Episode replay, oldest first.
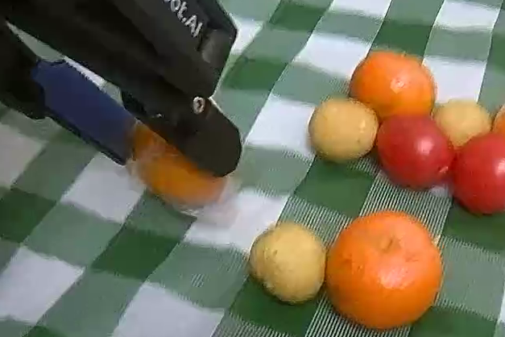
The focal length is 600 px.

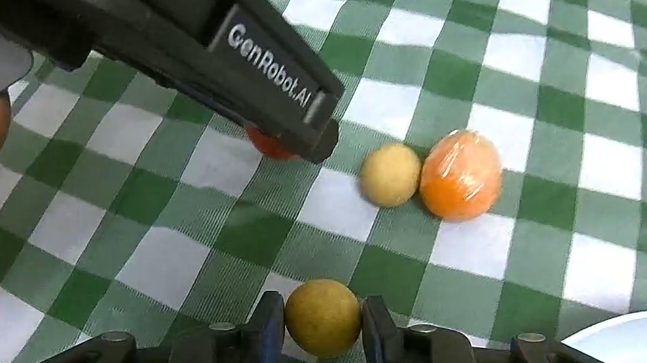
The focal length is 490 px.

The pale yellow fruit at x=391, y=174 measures 28 millimeters across.
